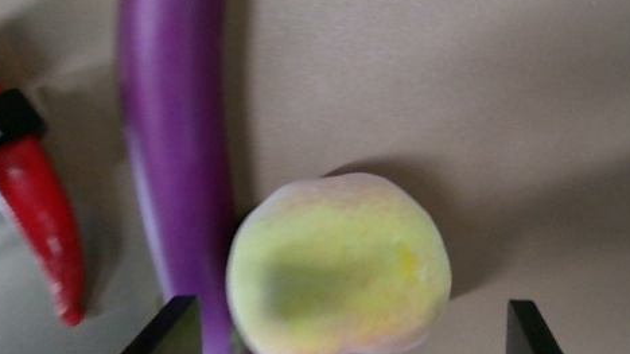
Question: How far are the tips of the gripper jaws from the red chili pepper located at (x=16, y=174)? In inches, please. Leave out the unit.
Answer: 7.1

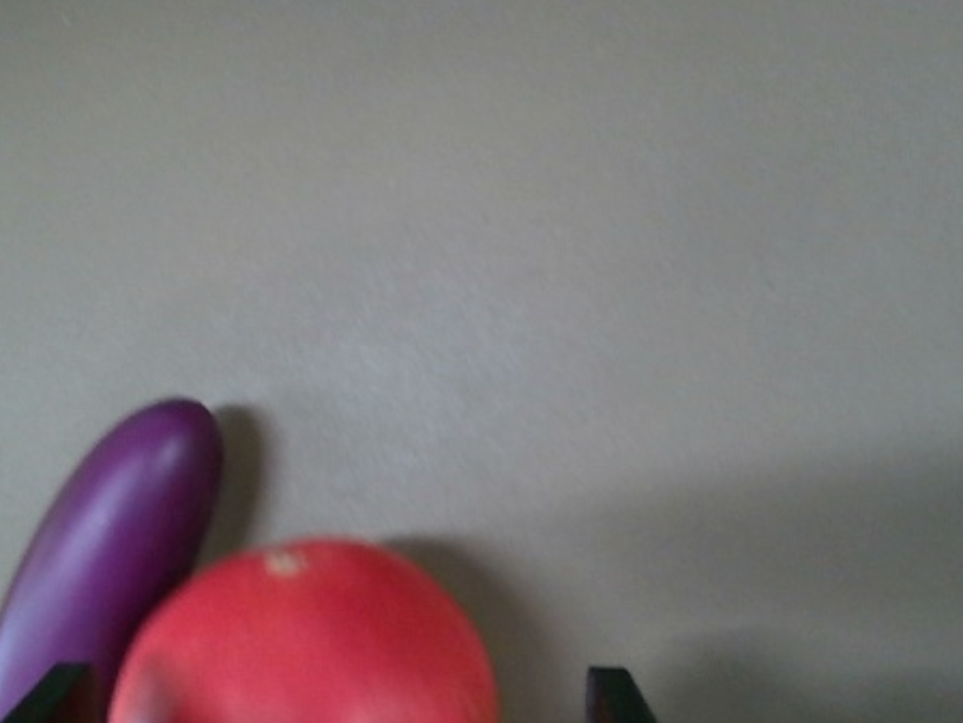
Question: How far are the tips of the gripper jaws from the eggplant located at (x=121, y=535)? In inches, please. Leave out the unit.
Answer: 2.6

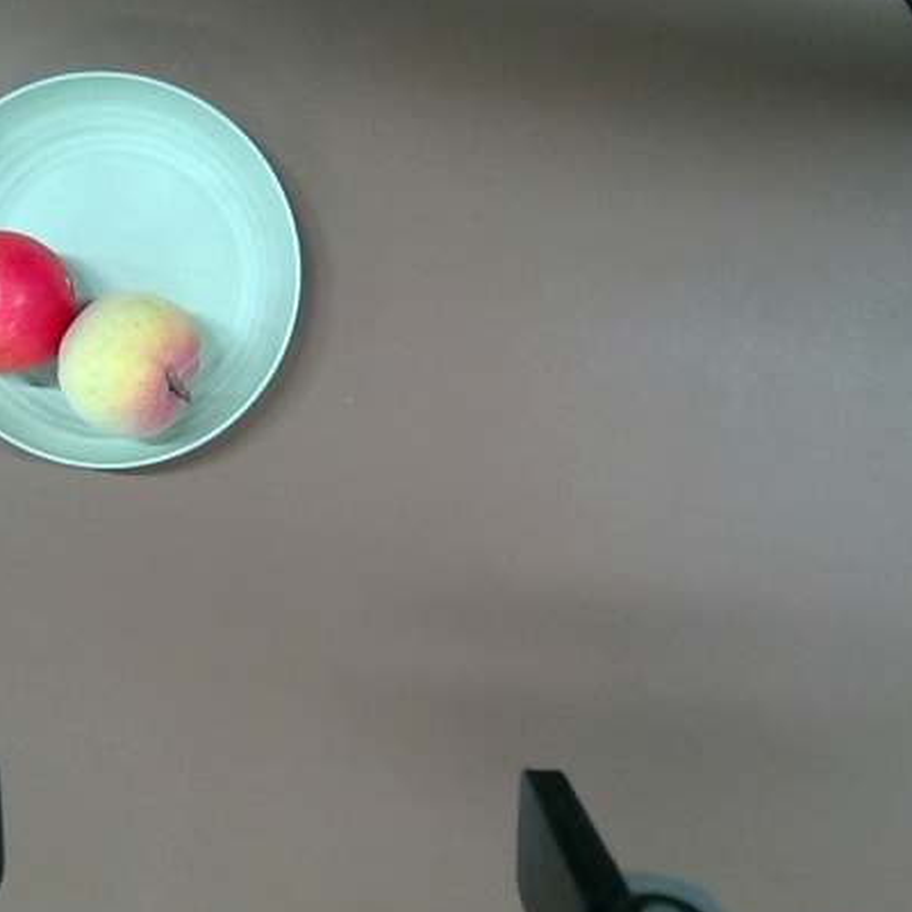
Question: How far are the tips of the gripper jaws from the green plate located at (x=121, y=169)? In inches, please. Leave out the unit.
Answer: 17.5

